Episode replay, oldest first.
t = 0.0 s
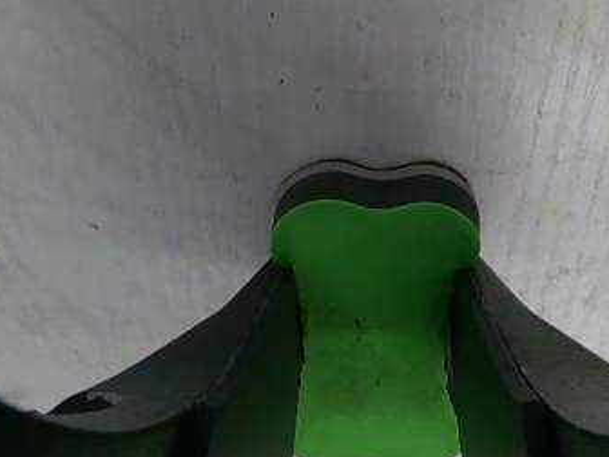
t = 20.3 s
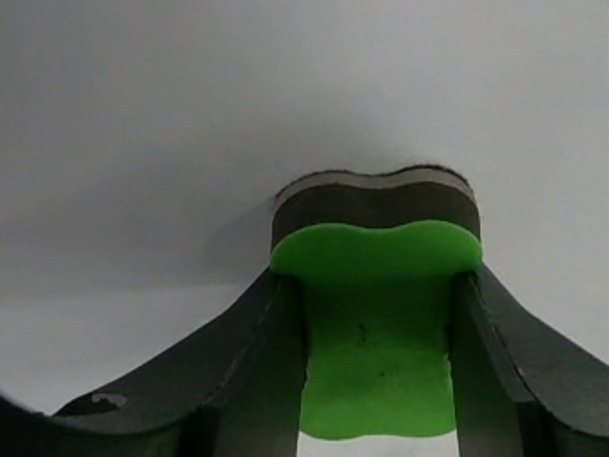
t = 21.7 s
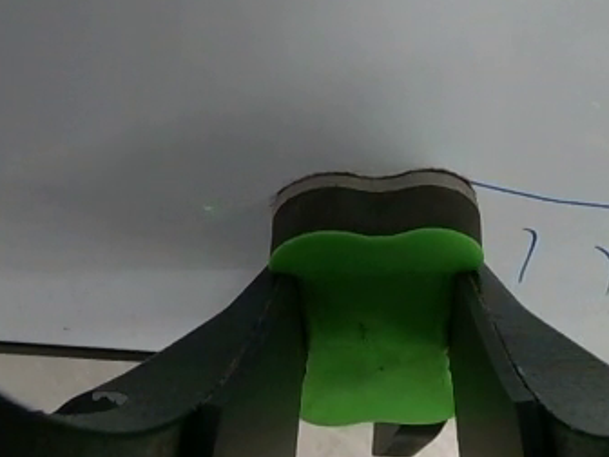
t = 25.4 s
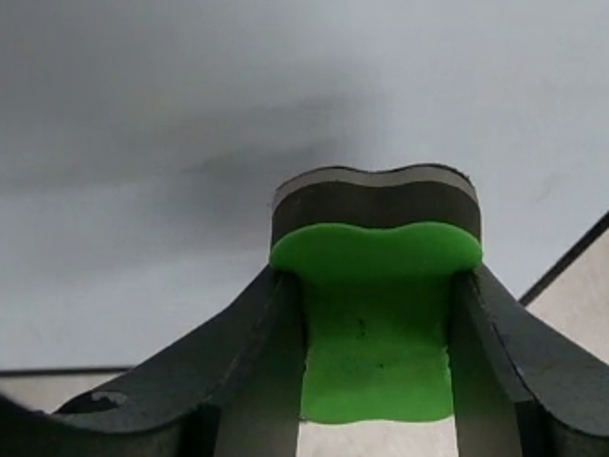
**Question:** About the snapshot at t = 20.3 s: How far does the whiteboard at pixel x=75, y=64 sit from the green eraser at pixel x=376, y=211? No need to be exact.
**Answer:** around 5 centimeters

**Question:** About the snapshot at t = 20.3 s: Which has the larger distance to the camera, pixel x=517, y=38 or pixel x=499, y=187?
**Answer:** pixel x=499, y=187

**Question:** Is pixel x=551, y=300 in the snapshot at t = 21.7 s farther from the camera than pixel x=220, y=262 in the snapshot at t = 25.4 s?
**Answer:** no

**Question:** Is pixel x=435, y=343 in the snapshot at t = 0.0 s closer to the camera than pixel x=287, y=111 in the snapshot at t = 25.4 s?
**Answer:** yes

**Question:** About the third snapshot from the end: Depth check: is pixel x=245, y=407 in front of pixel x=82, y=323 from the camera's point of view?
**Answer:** yes

